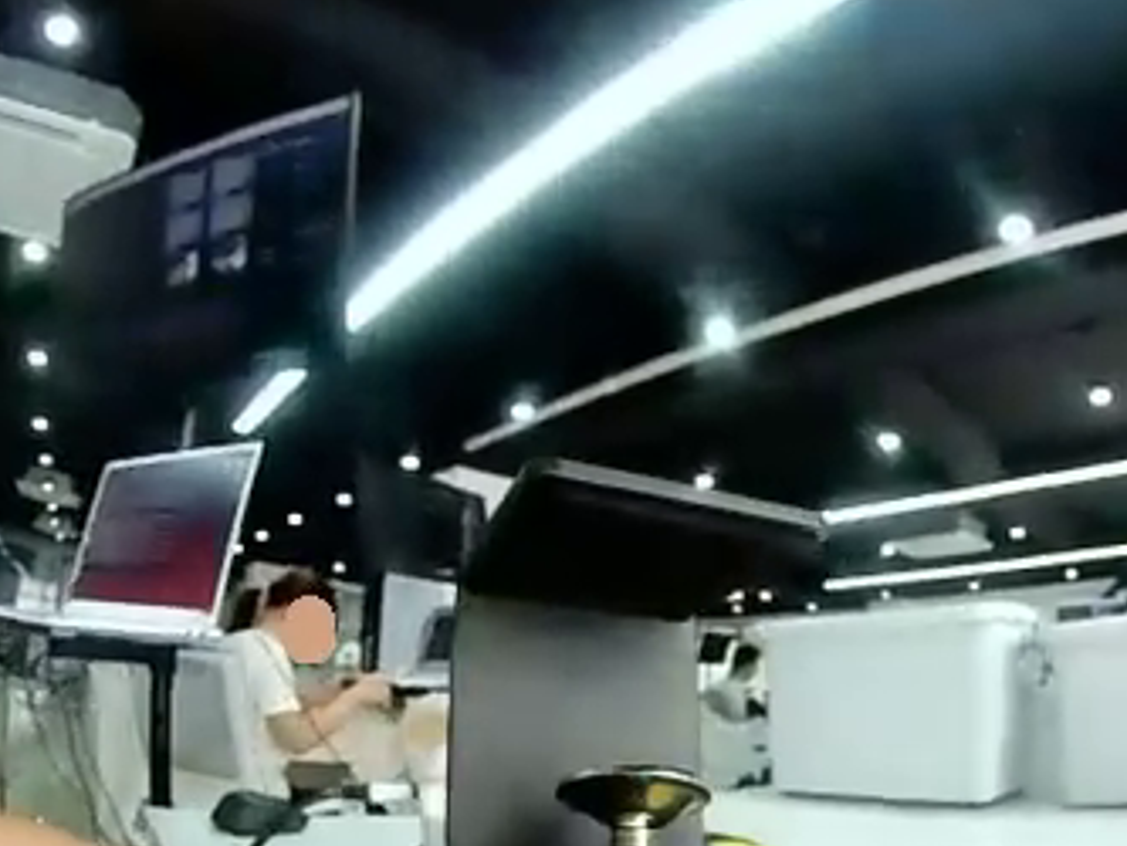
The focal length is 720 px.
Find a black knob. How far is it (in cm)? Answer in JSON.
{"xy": [661, 796], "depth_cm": 10.1}
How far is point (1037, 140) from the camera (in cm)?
223.3
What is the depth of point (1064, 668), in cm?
78.9
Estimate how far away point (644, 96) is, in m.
1.90
